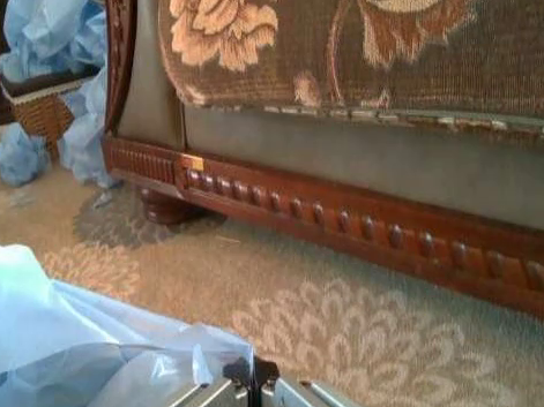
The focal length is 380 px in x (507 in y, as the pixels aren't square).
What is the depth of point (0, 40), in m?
1.731
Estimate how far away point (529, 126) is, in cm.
34.0
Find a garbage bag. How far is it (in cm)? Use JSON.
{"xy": [19, 158], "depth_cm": 113.1}
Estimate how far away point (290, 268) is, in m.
0.725
